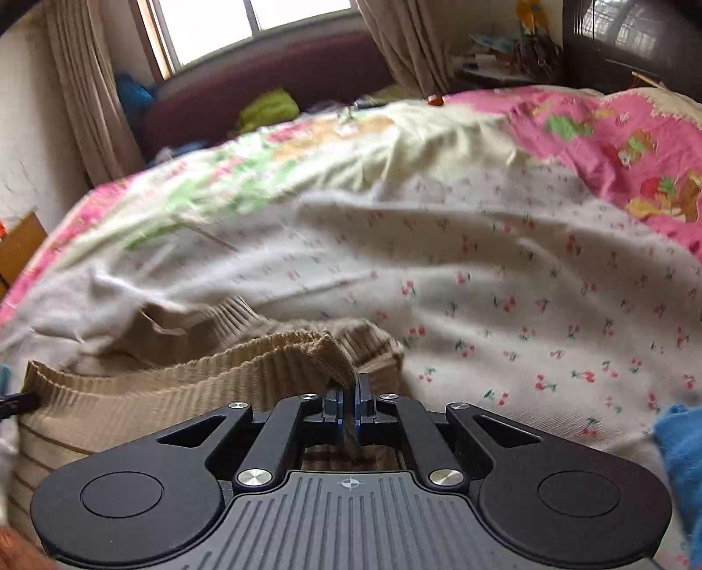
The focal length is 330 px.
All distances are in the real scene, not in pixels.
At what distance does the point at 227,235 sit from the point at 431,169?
0.295 metres

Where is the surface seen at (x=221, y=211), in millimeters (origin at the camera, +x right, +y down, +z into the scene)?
(-198, -142, 457)

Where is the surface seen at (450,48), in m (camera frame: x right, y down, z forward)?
(0.514, -1.338, 1.266)

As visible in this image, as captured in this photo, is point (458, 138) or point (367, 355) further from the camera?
point (458, 138)

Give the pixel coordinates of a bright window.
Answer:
[228, 21]

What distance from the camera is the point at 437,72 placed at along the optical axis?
132.4 cm

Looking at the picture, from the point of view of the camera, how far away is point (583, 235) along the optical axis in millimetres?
231

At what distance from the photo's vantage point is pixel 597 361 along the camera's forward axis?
18.6cm

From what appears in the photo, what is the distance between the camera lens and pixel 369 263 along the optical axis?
0.312 metres

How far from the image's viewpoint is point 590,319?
0.210 meters

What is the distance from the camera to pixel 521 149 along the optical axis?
41.6 centimetres

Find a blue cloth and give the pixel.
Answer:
(680, 456)

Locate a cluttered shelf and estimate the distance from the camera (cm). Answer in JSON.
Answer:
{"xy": [505, 52], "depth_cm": 103.2}

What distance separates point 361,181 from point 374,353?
28.7cm

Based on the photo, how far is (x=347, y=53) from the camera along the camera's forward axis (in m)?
1.447

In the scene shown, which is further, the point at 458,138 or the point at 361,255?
the point at 458,138

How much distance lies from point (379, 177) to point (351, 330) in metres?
0.270

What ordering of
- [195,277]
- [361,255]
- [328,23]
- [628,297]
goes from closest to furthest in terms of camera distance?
1. [628,297]
2. [361,255]
3. [195,277]
4. [328,23]

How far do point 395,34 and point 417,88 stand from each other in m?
0.339

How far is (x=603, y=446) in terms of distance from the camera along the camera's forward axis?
13.2 centimetres
